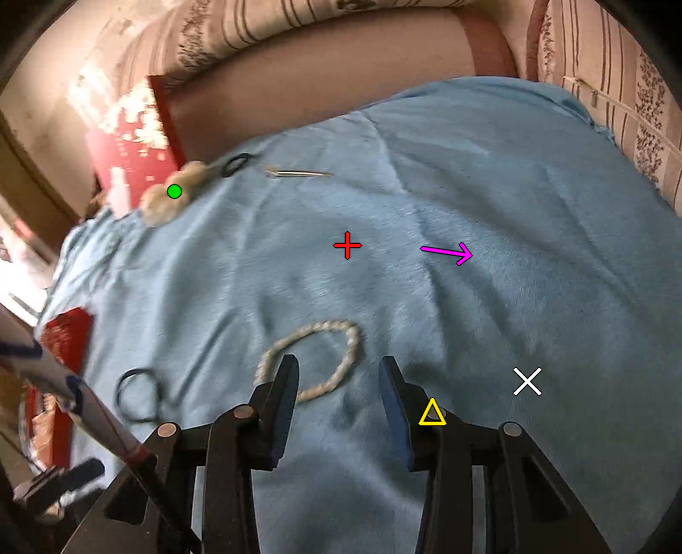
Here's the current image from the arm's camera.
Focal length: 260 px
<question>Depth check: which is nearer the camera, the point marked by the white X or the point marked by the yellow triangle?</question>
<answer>The point marked by the white X and the point marked by the yellow triangle differ in depth, and the closer of them is the point marked by the yellow triangle.</answer>
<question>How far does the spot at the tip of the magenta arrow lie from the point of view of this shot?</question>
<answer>The depth of the spot at the tip of the magenta arrow is 0.143 m.</answer>
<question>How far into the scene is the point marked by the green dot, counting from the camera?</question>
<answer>In camera coordinates, the point marked by the green dot has a depth of 0.292 m.</answer>
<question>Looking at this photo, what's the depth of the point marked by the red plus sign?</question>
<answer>The point marked by the red plus sign appears at a camera distance of 0.183 m.</answer>
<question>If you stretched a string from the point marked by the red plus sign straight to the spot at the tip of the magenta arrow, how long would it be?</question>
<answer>The vector from the point marked by the red plus sign to the spot at the tip of the magenta arrow has a length of 0.084 m.</answer>
